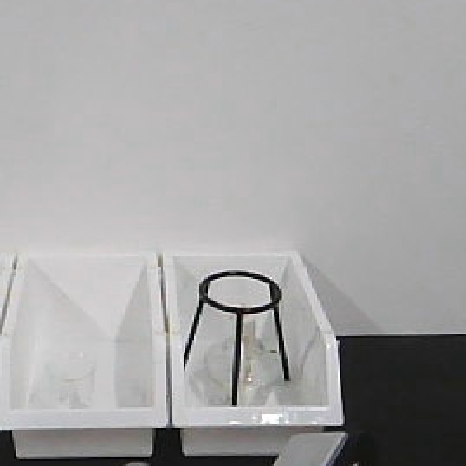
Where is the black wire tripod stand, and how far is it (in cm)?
(241, 293), 95.7 cm
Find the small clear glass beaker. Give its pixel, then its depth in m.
(75, 371), 0.917 m
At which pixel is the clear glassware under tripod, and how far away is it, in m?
(208, 373), 0.920 m
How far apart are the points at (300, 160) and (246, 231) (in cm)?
9.8
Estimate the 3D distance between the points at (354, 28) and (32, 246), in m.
0.410
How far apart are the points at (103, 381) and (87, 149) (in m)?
0.248
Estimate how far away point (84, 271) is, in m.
0.947
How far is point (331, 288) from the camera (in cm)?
97.2
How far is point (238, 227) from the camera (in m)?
0.942
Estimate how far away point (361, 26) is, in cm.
85.9
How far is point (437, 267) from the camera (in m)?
0.972
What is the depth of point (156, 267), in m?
0.926
